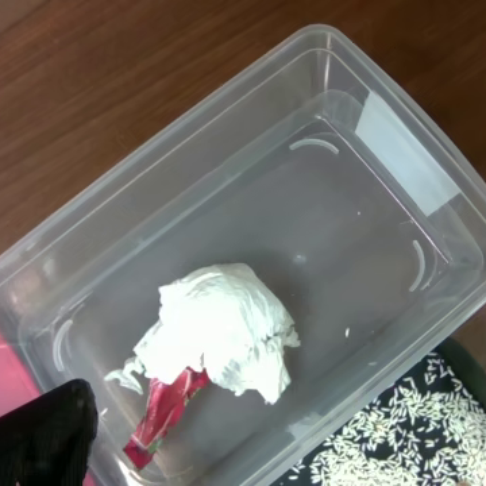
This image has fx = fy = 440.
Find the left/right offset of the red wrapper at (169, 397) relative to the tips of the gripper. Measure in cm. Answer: 9.4 cm left to line up with the red wrapper at (169, 397).
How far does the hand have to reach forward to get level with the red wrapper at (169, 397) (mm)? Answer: The red wrapper at (169, 397): 156 mm.
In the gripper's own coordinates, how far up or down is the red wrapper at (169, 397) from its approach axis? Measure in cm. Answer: In the tool frame, the vertical correction needed to align with the red wrapper at (169, 397) is 15.1 cm down.
